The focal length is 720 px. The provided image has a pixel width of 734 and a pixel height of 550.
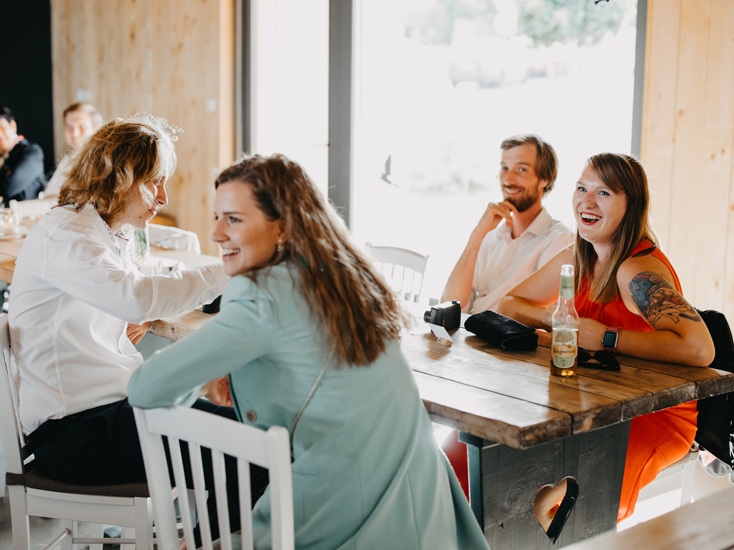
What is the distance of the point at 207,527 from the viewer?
1167 mm

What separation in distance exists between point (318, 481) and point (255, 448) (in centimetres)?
24

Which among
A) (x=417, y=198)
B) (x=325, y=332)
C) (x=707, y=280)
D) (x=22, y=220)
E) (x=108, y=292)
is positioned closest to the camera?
(x=325, y=332)

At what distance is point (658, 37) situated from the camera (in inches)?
133

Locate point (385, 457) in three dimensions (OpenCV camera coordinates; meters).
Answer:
(0.03, 0.31, 1.24)

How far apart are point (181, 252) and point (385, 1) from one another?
249 cm

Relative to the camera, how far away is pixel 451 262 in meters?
4.64

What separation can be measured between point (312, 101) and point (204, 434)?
14.2 ft

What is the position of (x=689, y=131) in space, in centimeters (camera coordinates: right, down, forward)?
(149, -66, 332)

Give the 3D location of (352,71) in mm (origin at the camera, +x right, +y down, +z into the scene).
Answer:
(-95, -1365, 4836)

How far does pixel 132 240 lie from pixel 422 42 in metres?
3.07

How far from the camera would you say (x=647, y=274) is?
176cm

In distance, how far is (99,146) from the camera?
1.79m

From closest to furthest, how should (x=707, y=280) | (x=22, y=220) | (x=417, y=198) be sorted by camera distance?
(x=707, y=280) → (x=22, y=220) → (x=417, y=198)

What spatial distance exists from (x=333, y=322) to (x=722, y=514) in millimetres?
701

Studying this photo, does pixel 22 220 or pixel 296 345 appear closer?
pixel 296 345

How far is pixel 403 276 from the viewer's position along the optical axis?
297 centimetres

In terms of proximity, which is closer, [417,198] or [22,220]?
[22,220]

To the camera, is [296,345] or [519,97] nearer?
[296,345]

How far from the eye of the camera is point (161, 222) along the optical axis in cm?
587

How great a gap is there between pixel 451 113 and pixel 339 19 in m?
1.01

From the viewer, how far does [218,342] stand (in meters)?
1.16

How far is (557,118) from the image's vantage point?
13.3 ft
